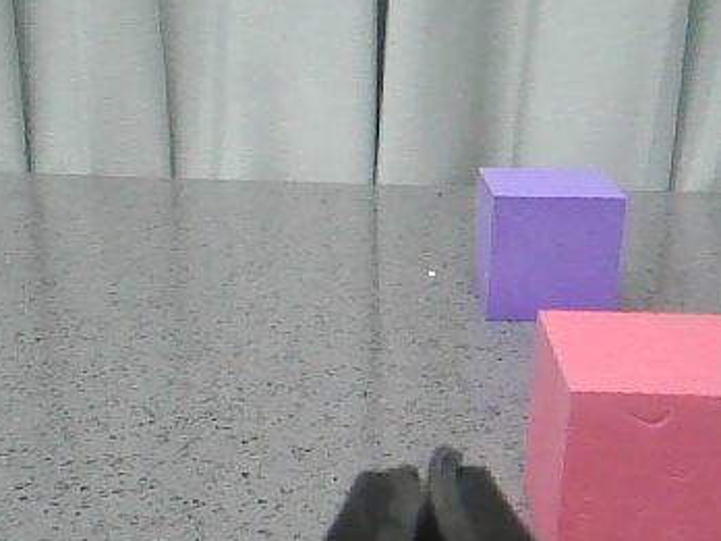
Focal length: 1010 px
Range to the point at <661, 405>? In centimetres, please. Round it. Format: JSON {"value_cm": 25}
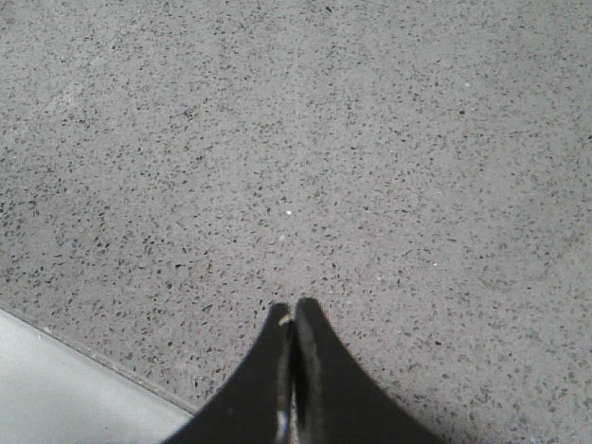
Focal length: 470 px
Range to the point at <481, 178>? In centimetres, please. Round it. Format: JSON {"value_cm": 26}
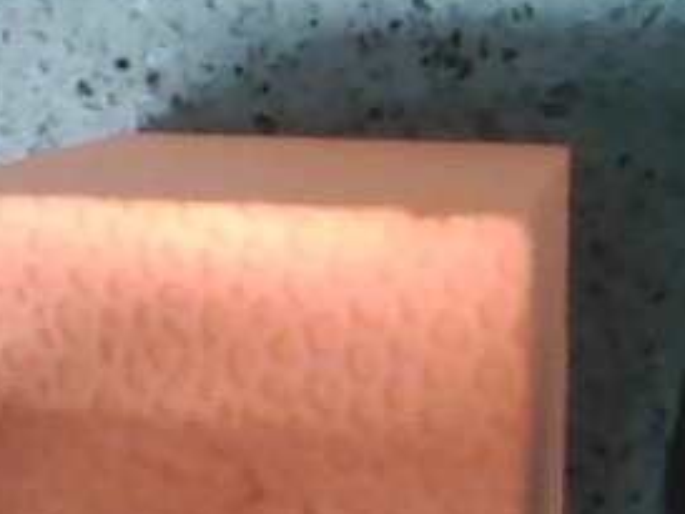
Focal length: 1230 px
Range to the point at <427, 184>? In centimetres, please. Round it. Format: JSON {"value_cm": 12}
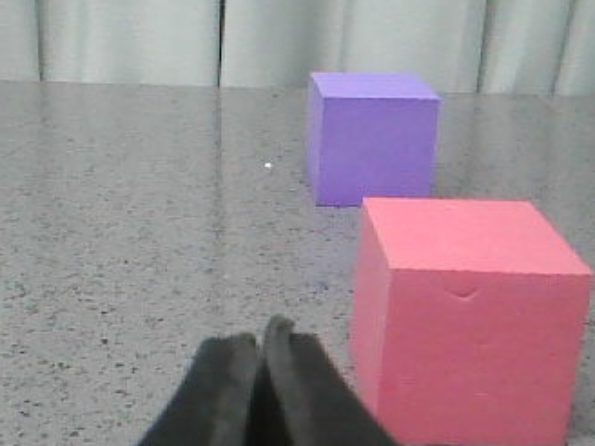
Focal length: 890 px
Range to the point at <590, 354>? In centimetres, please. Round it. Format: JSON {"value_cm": 34}
